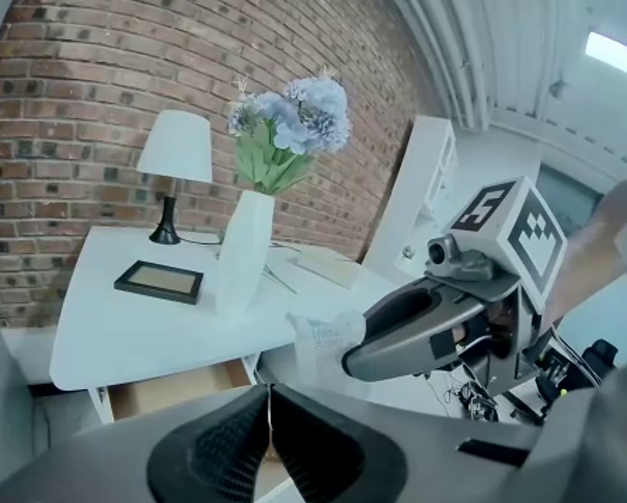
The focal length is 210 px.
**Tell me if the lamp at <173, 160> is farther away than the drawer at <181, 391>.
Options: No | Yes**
Yes

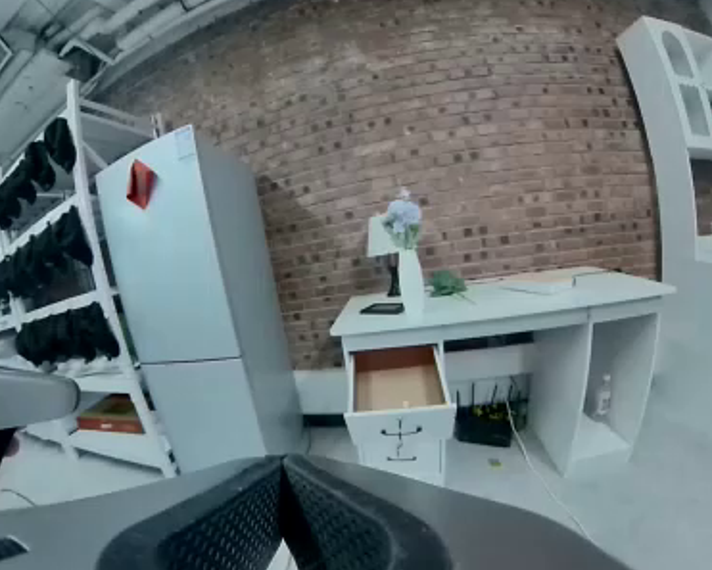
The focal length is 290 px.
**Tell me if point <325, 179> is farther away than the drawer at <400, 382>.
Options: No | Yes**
Yes

